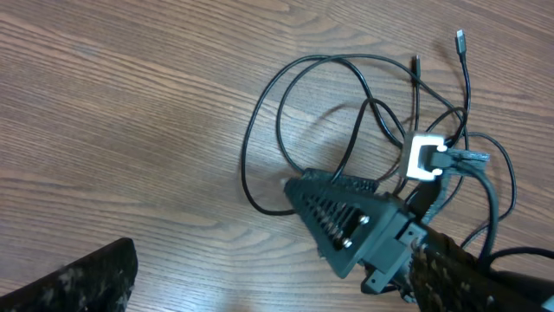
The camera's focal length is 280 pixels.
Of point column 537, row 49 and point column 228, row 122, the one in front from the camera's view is point column 228, row 122.
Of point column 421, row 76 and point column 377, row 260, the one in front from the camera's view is point column 377, row 260.
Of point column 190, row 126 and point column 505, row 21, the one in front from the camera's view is point column 190, row 126.
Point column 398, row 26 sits 375 mm from the camera.
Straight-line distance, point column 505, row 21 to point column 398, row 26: 164 mm.
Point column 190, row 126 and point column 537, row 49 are 500 mm apart.
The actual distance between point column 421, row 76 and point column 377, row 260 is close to 285 mm.
